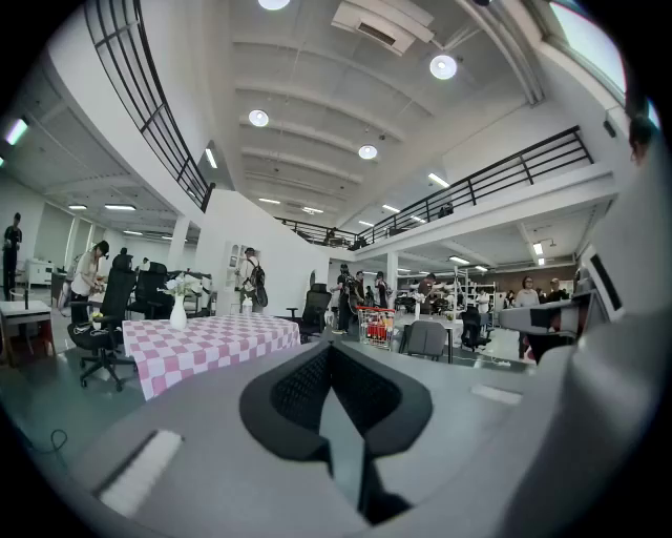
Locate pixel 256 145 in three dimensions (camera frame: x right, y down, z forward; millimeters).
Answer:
(-2694, -4382, 4606)

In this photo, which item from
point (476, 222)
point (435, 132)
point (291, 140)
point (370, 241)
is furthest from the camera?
point (370, 241)

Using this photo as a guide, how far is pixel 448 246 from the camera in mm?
3721

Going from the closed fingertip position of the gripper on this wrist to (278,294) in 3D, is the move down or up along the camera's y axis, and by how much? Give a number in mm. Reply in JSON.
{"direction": "down", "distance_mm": 716}

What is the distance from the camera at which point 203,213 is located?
356.2cm

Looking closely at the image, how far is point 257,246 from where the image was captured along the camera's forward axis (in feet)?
13.184

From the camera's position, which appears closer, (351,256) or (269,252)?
(269,252)

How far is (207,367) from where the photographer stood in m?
0.551

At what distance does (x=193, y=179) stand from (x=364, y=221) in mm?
6553

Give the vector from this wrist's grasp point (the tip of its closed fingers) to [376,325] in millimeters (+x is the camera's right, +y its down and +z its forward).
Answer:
(554, 682, 1735)

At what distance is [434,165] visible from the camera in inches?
148.23

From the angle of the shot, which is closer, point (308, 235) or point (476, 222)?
point (476, 222)

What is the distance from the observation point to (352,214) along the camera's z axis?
21.951 feet

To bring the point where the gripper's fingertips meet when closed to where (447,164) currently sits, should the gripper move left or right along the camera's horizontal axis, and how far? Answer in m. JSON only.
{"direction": "right", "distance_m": 3.088}

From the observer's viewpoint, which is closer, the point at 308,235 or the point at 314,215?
the point at 308,235

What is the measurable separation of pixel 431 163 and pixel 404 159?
89.6cm

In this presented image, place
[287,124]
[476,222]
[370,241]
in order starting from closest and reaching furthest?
[476,222]
[287,124]
[370,241]

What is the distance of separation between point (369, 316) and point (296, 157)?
601.9 centimetres

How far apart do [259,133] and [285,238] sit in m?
3.862

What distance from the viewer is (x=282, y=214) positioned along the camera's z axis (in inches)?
259.34

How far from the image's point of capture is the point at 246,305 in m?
1.357

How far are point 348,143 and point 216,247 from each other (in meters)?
5.137

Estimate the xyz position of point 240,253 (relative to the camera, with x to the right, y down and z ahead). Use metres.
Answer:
(-2.160, -0.292, 3.494)

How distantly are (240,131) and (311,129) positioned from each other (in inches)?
97.24

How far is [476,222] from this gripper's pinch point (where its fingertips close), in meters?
3.715

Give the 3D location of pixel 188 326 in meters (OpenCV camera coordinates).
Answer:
(-0.914, 0.388, 0.771)

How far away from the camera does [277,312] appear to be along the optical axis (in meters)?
3.989
